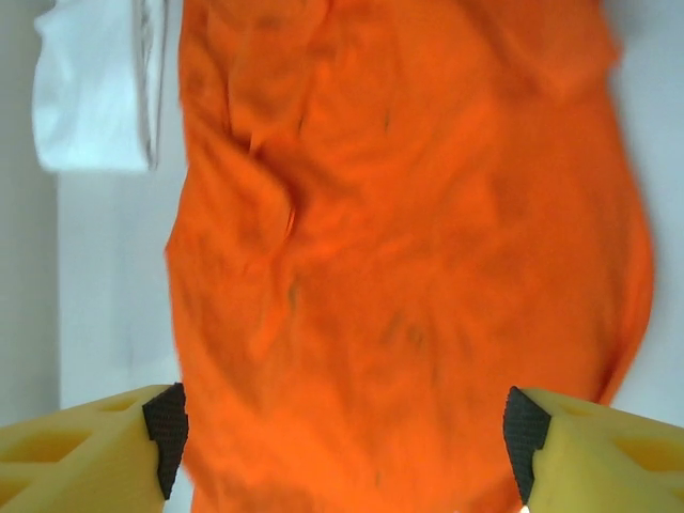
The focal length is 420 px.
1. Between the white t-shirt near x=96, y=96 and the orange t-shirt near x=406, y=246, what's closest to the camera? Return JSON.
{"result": "orange t-shirt"}
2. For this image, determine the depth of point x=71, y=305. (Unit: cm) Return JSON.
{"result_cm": 59.9}
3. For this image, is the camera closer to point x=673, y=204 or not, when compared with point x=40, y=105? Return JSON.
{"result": true}
